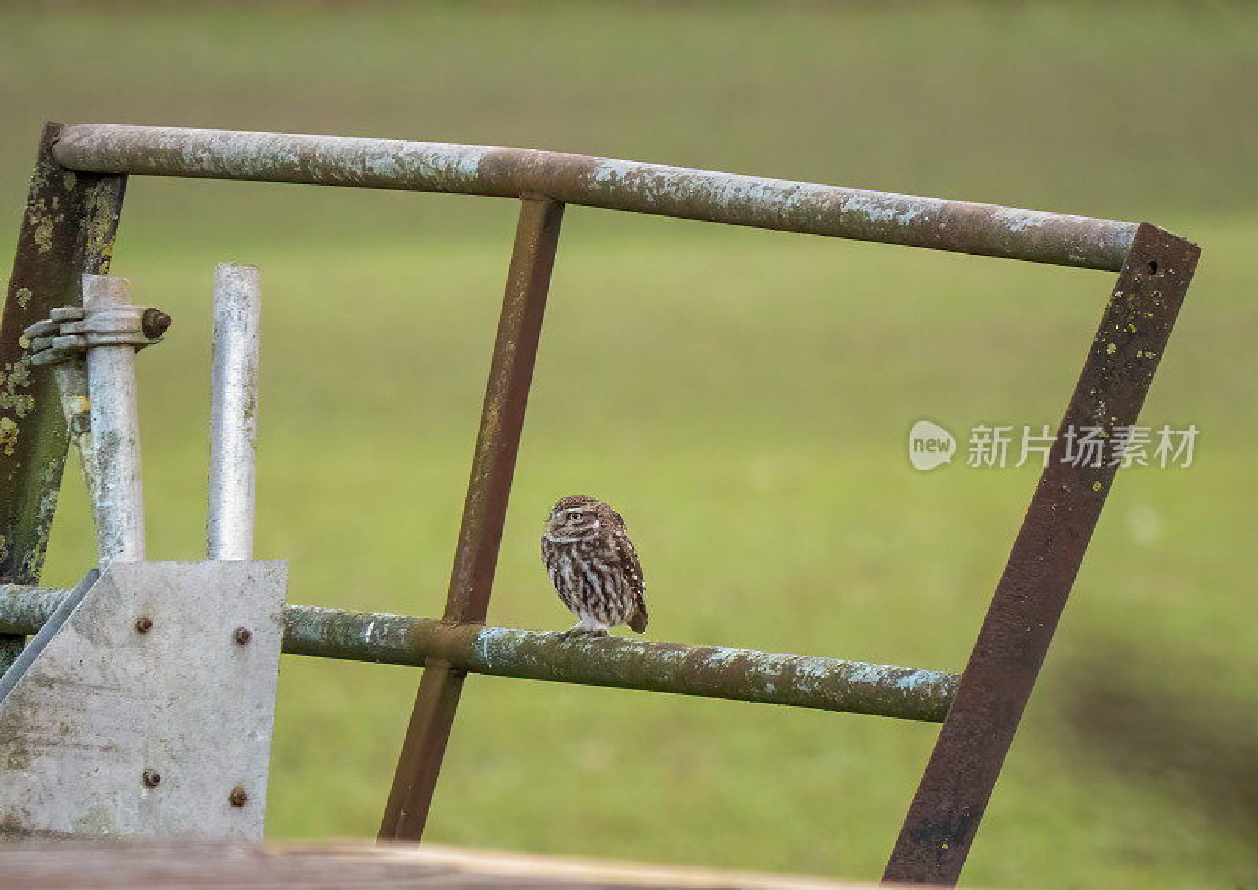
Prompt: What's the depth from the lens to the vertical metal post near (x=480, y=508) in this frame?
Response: approx. 3.713 m

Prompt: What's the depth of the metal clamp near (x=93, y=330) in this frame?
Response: approx. 3.592 m

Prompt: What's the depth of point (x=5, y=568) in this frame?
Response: approx. 4.154 m

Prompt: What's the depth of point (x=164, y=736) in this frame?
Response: approx. 3.335 m

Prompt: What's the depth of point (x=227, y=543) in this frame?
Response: approx. 3.532 m

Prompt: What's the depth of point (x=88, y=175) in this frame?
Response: approx. 4.188 m

